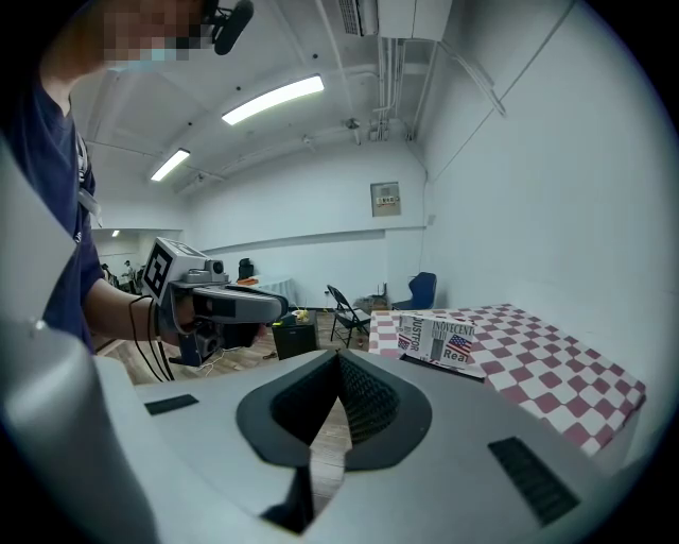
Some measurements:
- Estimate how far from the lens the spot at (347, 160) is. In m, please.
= 2.43
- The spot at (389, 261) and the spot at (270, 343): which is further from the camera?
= spot at (389, 261)
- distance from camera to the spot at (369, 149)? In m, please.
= 2.33
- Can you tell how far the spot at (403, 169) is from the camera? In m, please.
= 2.31
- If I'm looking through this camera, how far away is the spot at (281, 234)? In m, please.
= 2.87
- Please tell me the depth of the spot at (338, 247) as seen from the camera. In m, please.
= 2.77
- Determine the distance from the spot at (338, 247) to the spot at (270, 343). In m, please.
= 1.87
